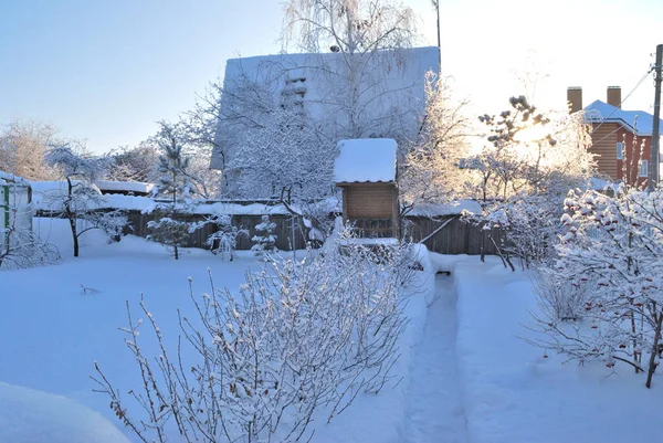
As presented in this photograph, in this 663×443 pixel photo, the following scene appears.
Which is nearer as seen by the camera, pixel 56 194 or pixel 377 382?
pixel 377 382

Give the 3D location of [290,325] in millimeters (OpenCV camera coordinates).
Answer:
(-328, 823, 4031)

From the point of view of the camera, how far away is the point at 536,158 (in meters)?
14.9

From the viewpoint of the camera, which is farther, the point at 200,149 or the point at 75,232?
the point at 200,149

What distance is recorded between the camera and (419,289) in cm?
1106

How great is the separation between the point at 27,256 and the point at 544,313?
11.7 meters

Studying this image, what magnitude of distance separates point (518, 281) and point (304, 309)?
7751 millimetres

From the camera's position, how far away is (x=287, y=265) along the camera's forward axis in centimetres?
397

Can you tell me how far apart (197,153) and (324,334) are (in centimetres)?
1958

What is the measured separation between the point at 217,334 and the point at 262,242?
13.0 m

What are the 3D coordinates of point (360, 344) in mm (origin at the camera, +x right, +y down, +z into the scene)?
(339, 1421, 5895)

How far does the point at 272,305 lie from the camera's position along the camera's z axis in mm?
4023

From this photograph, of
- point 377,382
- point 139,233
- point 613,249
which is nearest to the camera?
point 613,249

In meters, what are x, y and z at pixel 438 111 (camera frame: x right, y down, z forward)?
(3.57, -3.70, 17.05)

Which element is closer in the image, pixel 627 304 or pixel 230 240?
pixel 627 304

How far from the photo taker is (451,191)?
15.8 metres

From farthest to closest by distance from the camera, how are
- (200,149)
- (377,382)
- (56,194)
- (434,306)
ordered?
(200,149)
(56,194)
(434,306)
(377,382)

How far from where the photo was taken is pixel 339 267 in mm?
7246

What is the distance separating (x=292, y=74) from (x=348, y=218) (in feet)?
35.5

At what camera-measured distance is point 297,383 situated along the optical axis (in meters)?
3.99

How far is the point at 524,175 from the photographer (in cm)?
1472

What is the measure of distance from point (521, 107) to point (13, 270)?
13.8m

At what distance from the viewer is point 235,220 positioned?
17.3 metres
